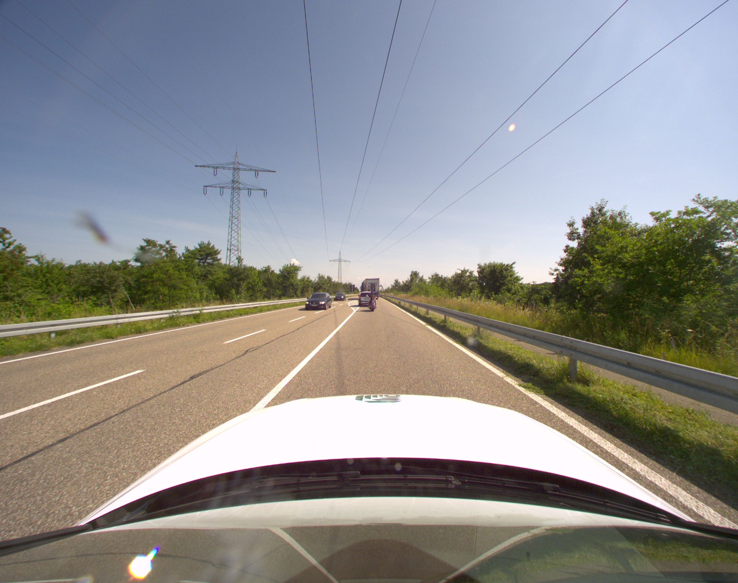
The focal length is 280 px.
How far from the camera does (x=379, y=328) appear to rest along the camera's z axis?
11441mm

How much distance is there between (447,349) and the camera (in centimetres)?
696

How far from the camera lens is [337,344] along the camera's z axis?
7926 millimetres

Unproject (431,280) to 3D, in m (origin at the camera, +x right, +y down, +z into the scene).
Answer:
(13.06, -2.09, 62.62)

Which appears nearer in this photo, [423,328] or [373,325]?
[423,328]

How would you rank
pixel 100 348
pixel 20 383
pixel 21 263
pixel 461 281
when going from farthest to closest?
pixel 461 281
pixel 21 263
pixel 100 348
pixel 20 383

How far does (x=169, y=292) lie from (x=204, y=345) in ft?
57.5

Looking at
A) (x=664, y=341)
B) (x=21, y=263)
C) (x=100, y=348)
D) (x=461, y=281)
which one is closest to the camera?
(x=664, y=341)

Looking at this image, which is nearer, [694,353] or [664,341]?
[694,353]

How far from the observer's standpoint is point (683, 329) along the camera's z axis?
654 centimetres

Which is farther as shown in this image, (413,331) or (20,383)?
(413,331)

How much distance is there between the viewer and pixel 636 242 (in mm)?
10215

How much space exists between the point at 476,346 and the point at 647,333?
198 inches

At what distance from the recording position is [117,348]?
764 cm

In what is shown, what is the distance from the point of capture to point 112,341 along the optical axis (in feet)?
29.0

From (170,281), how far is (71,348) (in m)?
16.7

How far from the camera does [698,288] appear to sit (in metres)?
7.70

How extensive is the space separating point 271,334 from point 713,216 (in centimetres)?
1360

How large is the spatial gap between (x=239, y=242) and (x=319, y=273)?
1961 centimetres

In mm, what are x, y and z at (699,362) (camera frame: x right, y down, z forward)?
(6445, 1425, 5477)

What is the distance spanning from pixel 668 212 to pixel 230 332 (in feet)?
47.1

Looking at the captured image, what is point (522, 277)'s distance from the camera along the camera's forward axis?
33350mm

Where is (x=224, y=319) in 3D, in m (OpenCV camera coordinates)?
(-8.43, 1.67, 15.56)
